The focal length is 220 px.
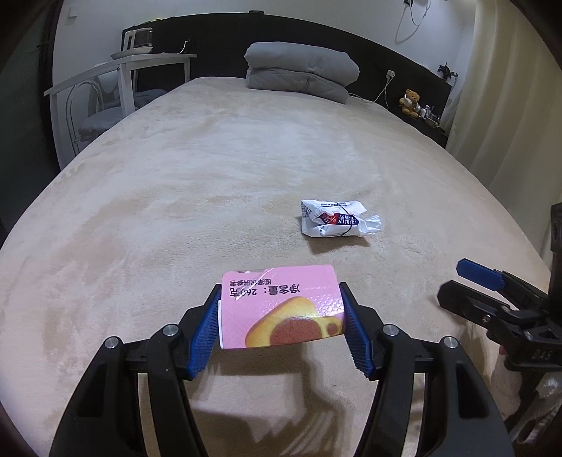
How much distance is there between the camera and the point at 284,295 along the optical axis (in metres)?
0.102

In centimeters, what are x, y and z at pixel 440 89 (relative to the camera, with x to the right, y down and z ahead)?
(156.7, -144.7, 134.7)

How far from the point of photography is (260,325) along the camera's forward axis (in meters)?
0.093

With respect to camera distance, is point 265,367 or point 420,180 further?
point 420,180

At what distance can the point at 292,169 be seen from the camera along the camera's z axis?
0.323 metres

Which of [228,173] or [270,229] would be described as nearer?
[270,229]

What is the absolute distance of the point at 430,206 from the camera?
0.339 metres

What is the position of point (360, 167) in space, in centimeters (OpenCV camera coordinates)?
(14.8, -12.6, 37.7)

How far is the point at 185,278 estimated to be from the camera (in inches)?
6.48

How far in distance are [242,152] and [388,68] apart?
6.030ft

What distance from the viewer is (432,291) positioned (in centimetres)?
20.4

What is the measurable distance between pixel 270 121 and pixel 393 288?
50.6 centimetres

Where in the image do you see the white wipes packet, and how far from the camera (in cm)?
(335, 223), 20.2 cm

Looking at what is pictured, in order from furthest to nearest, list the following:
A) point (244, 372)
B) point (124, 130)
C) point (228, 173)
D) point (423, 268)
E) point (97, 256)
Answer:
point (124, 130) → point (228, 173) → point (423, 268) → point (97, 256) → point (244, 372)

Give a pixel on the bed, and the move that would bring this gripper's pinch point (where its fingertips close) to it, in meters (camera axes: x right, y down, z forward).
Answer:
[175, 193], offset (-0.131, -0.085, 0.111)

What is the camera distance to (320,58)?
0.938 meters

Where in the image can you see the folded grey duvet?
(303, 67)

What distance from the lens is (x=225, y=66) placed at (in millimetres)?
1228

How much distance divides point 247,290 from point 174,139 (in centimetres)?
38.8

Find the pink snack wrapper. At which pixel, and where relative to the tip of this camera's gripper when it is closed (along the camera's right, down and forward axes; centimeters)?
(281, 306), offset (0.0, -0.1, -3.2)

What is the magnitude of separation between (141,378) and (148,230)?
0.477ft
